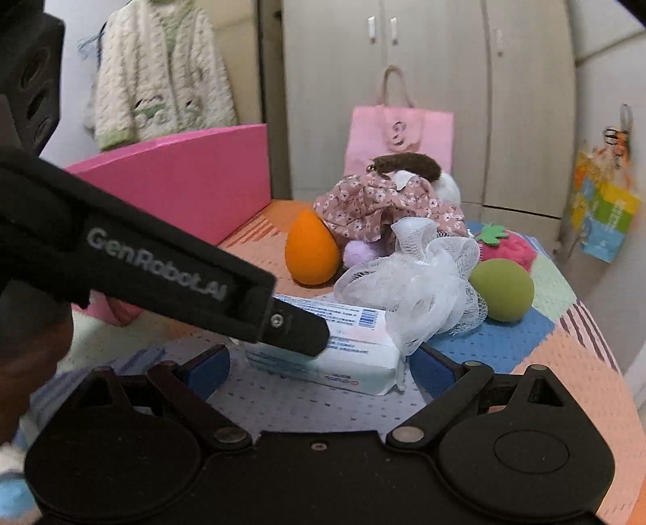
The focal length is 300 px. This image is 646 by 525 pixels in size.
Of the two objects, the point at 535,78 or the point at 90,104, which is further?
the point at 90,104

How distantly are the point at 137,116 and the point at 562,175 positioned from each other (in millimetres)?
1453

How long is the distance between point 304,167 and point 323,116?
0.200m

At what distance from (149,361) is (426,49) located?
106.1 centimetres

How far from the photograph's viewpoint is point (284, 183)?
3.632 feet

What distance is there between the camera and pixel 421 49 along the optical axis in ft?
2.330

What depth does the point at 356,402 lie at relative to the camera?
117mm

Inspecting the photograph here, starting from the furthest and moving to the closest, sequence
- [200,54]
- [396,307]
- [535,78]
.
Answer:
[200,54] → [535,78] → [396,307]

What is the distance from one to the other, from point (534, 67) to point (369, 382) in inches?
44.51

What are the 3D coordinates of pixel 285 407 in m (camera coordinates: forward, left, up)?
(0.116, 0.013, -0.052)

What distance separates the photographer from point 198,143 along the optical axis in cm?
22.1

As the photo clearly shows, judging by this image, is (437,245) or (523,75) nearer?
(437,245)

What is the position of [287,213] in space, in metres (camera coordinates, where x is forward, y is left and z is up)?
(0.335, 0.035, 0.076)

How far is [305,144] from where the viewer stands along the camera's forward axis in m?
0.986

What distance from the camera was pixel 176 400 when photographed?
0.215ft

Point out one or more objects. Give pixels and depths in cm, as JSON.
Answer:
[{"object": "pack", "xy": [355, 359], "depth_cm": 12.1}, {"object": "green ball", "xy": [503, 289], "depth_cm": 14.6}, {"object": "red strawberry plush", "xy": [504, 246], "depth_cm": 18.5}]

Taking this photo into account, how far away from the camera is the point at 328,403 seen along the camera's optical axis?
11.8cm

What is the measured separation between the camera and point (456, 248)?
0.147 m
